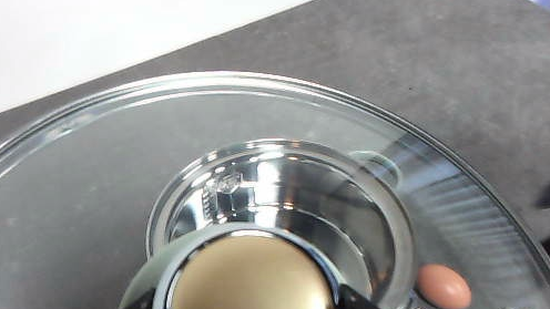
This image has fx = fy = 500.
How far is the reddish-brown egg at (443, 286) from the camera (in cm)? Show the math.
Real span ≈ 4.0 cm
Opposite edges: (435, 304), (452, 271)
Span in pixels = sqrt((452 - 435)^2 + (304 - 271)^2) = 37 px
Distance = focal length * real span / span in pixels = 500 * 4.0 / 37 = 54.1 cm
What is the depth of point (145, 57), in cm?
84.7
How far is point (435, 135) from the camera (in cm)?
72.5
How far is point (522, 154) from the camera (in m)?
0.70
